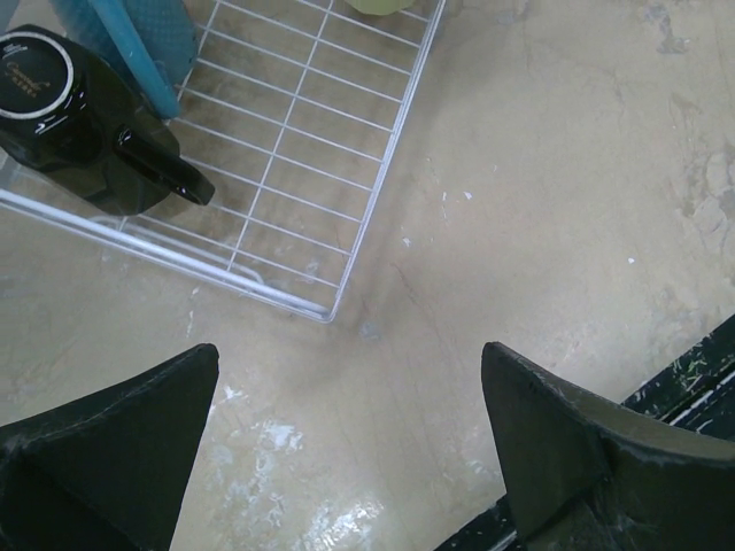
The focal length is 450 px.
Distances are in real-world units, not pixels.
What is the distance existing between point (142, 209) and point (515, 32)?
1.229 feet

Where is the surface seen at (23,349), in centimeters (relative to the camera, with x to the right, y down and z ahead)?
(-27.9, 5.6, 35.3)

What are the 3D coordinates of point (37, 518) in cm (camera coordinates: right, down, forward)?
(-5.2, 3.7, 6.8)

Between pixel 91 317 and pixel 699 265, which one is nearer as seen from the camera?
pixel 91 317

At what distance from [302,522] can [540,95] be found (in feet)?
1.429

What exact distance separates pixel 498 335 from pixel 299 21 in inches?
13.35

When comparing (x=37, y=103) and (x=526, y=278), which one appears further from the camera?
(x=526, y=278)

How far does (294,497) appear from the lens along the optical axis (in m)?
0.359

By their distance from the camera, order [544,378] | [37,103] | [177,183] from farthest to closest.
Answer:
[177,183] > [37,103] > [544,378]

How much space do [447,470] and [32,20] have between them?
20.65 inches

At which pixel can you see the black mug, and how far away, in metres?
[80,121], 0.231 metres

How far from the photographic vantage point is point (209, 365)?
0.464ft

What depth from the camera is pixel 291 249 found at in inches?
15.09

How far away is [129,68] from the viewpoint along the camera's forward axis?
0.278m

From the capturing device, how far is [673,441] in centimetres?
6.8

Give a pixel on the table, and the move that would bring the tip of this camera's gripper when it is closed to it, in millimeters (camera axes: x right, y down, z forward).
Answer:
(517,172), offset (142, -124, 264)

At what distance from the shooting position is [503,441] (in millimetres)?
124

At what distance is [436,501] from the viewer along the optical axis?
370 mm

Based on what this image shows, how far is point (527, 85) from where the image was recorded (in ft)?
1.392
